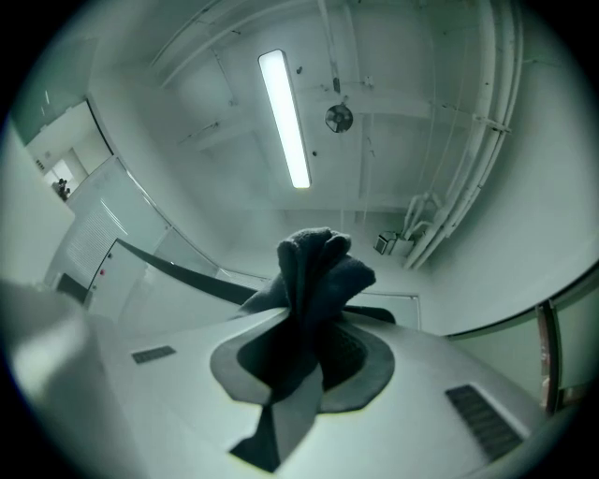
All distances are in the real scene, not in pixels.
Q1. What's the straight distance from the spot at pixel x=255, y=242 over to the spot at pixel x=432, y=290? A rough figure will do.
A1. About 3.2 meters

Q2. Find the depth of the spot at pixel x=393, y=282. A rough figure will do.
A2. About 1.9 meters

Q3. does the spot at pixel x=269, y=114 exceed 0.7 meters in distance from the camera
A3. Yes

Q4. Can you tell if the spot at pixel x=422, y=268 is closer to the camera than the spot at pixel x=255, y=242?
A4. Yes

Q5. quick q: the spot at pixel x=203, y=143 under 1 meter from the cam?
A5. No

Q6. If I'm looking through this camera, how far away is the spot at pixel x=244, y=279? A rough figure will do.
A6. About 2.4 meters

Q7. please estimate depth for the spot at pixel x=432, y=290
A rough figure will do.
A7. About 1.6 meters

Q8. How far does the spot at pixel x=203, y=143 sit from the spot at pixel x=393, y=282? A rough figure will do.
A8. About 3.8 meters

